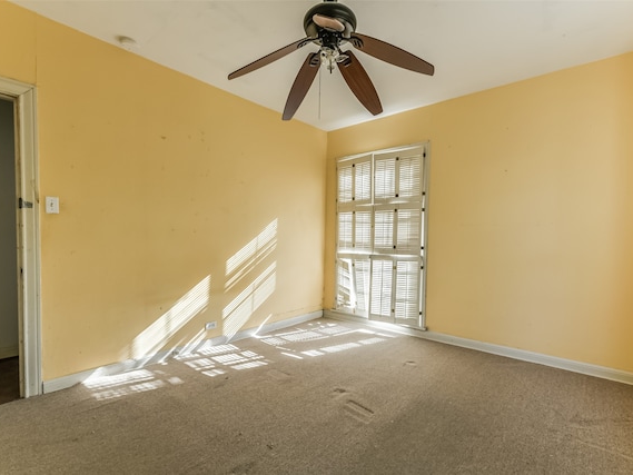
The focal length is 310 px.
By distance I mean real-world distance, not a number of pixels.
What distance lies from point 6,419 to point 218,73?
312cm

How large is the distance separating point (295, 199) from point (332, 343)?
6.30 ft

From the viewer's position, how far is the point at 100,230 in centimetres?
254

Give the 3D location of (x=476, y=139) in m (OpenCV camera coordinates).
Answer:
(1.73, -1.06, 3.27)

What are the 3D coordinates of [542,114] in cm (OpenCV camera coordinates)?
(216, -118, 288)

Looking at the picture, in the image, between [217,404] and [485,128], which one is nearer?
[217,404]

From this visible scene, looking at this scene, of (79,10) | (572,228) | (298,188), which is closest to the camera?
(79,10)

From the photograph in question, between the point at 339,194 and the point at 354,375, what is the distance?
2592 millimetres

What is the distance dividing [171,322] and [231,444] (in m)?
1.55

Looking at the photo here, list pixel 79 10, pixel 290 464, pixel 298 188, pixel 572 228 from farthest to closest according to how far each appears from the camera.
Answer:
1. pixel 298 188
2. pixel 572 228
3. pixel 79 10
4. pixel 290 464

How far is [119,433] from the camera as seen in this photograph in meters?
1.87

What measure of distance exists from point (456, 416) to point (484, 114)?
2901 mm

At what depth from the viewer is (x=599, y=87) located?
8.58ft

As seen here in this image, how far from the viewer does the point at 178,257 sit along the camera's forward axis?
303 centimetres

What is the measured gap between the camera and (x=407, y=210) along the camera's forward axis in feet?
12.3

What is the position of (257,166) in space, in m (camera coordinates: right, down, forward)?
(-0.71, -0.86, 3.71)

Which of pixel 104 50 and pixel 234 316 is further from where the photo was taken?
pixel 234 316

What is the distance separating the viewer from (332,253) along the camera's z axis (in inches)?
181

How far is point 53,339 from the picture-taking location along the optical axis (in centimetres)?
234

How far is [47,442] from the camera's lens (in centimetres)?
179

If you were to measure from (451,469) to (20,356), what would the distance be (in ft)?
9.54

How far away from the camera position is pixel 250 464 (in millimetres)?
1622

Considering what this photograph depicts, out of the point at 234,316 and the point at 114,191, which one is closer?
the point at 114,191
